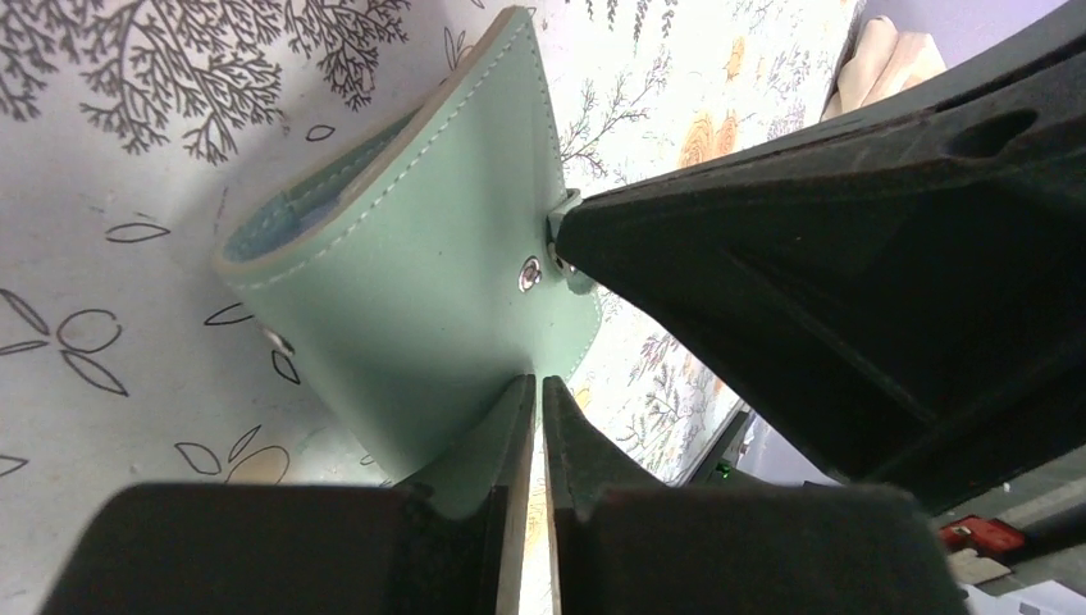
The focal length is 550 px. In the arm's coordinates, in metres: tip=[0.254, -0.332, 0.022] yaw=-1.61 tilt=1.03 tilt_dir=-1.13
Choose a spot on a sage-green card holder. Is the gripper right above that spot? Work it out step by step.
Sage-green card holder: at (389, 269)
Spot straight below the gripper: (487, 362)
Error right in the picture ≈ -0.044 m
Error up in the picture ≈ 0.047 m
Picture right, in the arm's axes = (cos(yaw), sin(yaw)) = (cos(-1.61), sin(-1.61)) = (-0.039, -0.999)
Picture up, in the arm's axes = (-sin(yaw), cos(yaw)) = (0.999, -0.039)
Move = error right · picture right + error up · picture up = -0.044 · (-0.039, -0.999) + 0.047 · (0.999, -0.039) = (0.049, 0.042) m
Target = tip + move = (0.254, -0.332) + (0.049, 0.042) = (0.303, -0.290) m
Length of the move = √(0.049² + 0.042²) = 0.065 m
Lined up (within 0.02 m)? 0.065 ≥ 0.02, so no
